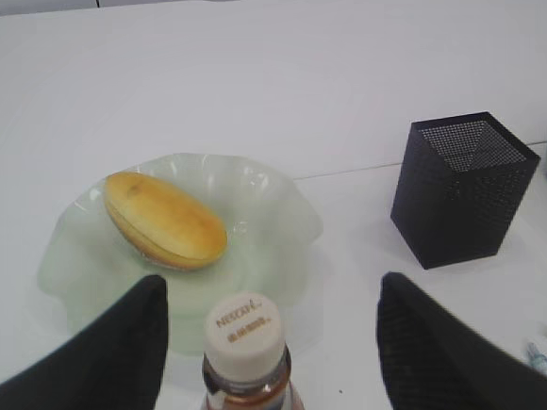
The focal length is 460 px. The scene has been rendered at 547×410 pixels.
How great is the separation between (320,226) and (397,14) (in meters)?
0.643

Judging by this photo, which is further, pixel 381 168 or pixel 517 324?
pixel 381 168

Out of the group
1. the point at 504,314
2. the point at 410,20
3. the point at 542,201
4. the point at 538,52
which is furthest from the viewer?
the point at 410,20

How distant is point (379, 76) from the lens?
68.4 centimetres

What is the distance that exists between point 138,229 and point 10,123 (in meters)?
0.353

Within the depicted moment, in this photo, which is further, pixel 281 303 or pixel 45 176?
pixel 45 176

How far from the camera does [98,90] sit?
67.2 cm

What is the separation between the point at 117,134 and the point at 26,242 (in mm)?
190

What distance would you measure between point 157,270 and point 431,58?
545 mm

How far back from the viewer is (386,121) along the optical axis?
1.956 ft

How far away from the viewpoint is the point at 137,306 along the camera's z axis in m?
0.098

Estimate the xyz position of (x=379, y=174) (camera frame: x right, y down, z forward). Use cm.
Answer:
(11.7, -3.4, 51.5)

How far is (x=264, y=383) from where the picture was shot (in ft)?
0.611

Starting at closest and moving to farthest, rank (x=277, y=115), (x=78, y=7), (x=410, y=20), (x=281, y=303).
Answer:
(x=281, y=303), (x=277, y=115), (x=410, y=20), (x=78, y=7)

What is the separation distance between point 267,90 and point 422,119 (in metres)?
0.217

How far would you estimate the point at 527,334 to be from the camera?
366 millimetres

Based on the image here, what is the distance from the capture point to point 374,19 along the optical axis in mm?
849

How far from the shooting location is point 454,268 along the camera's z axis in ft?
1.364

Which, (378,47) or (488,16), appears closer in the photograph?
(378,47)

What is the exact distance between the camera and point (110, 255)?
407mm

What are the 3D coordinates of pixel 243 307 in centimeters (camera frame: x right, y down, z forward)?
(-1.2, 4.1, 18.7)

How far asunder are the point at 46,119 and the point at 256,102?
28.2cm

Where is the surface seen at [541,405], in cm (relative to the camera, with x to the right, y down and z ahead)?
(3.7, 2.8, 6.7)
